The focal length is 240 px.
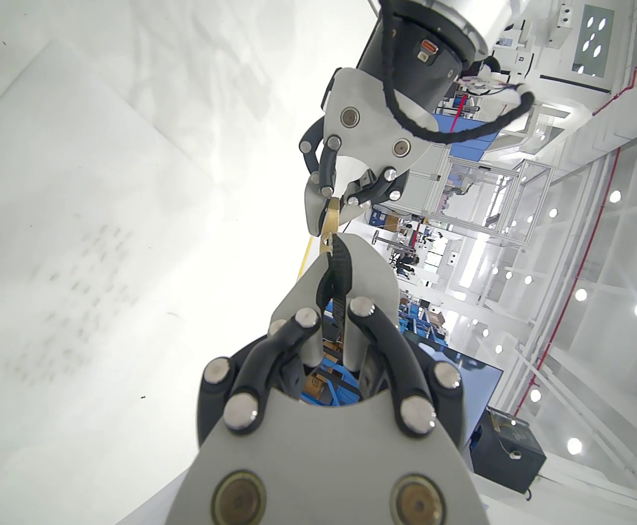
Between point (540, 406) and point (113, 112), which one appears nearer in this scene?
point (113, 112)

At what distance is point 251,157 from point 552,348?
6.30 meters

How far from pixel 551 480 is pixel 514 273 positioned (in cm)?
445.3

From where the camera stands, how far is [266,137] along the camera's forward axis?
324 millimetres

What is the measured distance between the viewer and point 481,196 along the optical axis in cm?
287.8

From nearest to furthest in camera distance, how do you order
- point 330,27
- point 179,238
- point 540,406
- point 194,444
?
point 179,238
point 330,27
point 194,444
point 540,406

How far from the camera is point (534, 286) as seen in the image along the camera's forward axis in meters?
5.24

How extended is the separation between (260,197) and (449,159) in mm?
3055

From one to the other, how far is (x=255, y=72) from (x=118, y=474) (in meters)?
0.56

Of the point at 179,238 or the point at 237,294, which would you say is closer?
the point at 179,238

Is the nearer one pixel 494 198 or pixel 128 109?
pixel 128 109

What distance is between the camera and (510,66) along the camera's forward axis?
288.3 cm

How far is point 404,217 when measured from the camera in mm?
3361

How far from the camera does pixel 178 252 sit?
26.6 centimetres

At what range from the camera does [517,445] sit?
2725 mm

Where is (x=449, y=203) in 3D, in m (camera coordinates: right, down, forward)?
(1.647, -0.616, 2.945)

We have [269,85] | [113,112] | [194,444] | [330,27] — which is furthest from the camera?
[194,444]

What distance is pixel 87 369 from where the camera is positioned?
0.21 meters

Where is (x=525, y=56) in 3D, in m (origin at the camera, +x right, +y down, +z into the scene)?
(2.774, -2.642, 2.838)

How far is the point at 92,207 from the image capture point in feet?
0.59

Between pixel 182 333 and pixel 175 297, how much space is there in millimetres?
65

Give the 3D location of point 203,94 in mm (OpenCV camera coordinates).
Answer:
(-117, -159, 227)

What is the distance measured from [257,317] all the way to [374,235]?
14.162 feet
